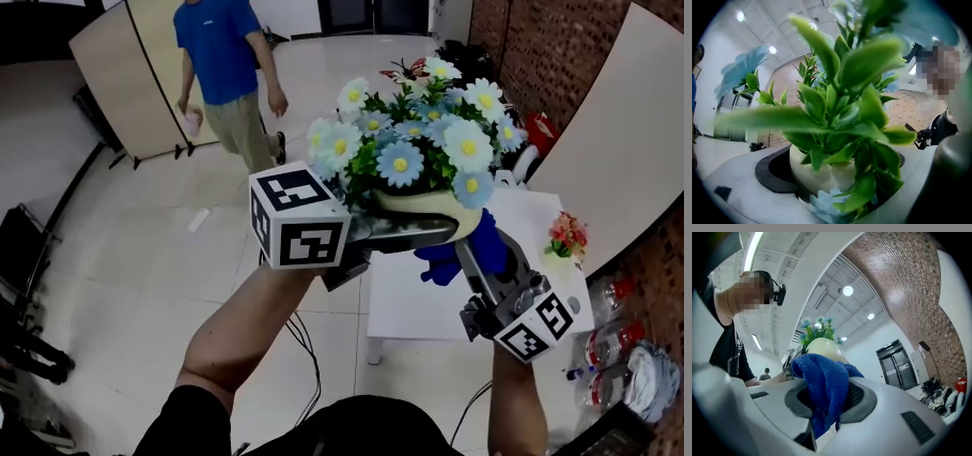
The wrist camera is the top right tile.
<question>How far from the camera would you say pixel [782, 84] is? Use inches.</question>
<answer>Its depth is about 106.7 inches.</answer>
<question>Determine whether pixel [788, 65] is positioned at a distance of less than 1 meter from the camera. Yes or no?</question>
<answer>No</answer>
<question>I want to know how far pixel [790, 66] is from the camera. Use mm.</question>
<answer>About 3117 millimeters from the camera.</answer>
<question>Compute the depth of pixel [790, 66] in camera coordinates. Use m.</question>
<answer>Somewhere near 3.156 meters.</answer>
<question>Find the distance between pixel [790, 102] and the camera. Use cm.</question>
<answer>It's 219.1 centimeters away.</answer>
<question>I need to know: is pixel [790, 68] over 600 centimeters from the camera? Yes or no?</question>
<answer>No</answer>
